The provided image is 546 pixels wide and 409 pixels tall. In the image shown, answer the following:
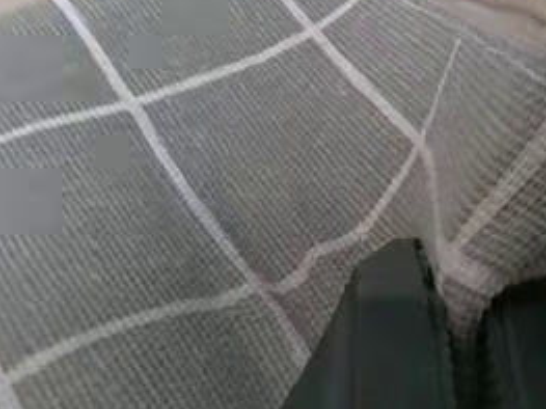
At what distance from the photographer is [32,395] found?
100 millimetres

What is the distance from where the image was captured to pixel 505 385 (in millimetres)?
65

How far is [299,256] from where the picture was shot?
11.6 centimetres

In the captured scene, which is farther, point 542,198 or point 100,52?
point 100,52

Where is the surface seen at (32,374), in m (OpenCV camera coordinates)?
(-0.029, 0.021, 0.102)

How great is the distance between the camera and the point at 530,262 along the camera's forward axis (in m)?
0.073

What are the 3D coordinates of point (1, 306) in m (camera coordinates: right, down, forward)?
(-0.035, 0.013, 0.112)

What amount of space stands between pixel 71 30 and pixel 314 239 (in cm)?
7.7

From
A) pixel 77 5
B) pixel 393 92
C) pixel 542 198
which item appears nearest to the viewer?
pixel 542 198

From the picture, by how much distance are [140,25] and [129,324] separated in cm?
7.2

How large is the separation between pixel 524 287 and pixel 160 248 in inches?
2.40

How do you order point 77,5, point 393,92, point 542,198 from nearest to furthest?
point 542,198, point 393,92, point 77,5

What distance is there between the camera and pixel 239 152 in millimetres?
132

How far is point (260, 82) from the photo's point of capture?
0.461ft

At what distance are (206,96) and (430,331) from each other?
8.2cm

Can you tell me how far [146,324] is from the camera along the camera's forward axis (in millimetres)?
108

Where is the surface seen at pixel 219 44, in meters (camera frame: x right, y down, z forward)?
(-0.009, -0.029, 0.150)

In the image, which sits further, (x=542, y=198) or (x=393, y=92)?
(x=393, y=92)

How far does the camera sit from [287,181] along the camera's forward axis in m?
0.125

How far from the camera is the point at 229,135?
0.135 meters

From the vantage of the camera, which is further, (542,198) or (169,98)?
(169,98)

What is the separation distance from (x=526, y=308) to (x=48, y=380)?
0.059m

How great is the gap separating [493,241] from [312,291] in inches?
1.67
